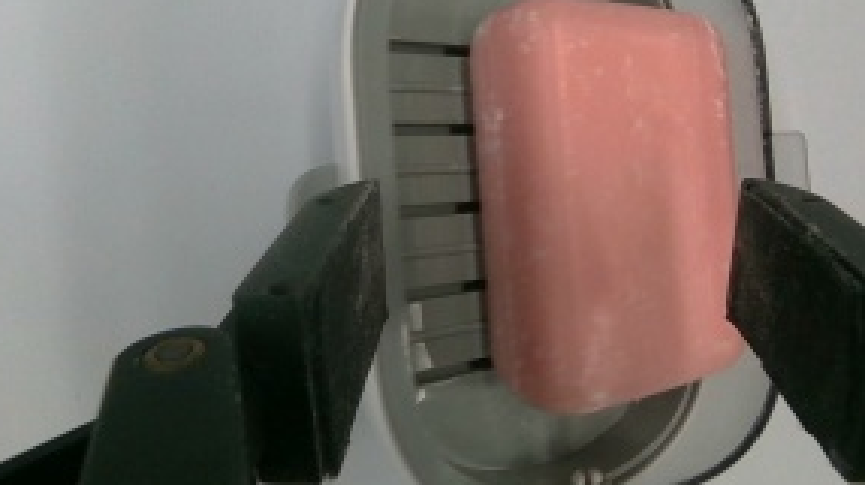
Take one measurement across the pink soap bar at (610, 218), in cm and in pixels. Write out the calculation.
Actual size ≈ 7.1 cm
Opposite edges: (595, 0), (623, 399)
Size in the image = √((623 − 595)² + (399 − 0)²) = 400 px
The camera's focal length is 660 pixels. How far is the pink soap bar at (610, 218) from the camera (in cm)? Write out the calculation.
Depth = focal length × actual size / size in the image = 660 × 7.1 / 400 = 11.7 cm
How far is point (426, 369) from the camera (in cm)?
11.7
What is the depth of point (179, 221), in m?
0.172
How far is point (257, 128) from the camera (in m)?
0.175
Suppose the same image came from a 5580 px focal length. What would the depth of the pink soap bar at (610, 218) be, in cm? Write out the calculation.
Depth = focal length × actual size / size in the image = 5580 × 7.1 / 400 = 99.0 cm
